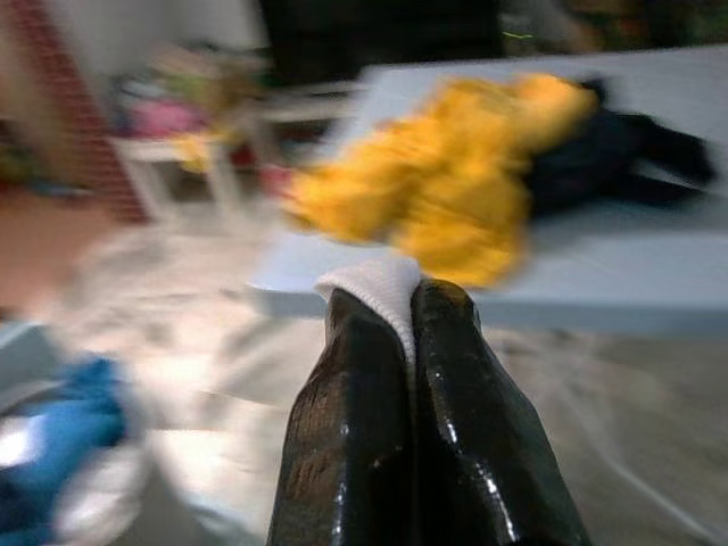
[request] distance from camera to the surface at column 460, row 184? [cm] Roughly is fine. Tell me briefly.
[reply] About 49 cm from the camera.
[request] distance from camera to the surface at column 443, row 357? [cm] Roughly is fine. Tell me briefly.
[reply] About 7 cm from the camera.
[request] distance from camera to the surface at column 68, row 479? [cm] Roughly is fine. Tell me briefly.
[reply] About 51 cm from the camera.
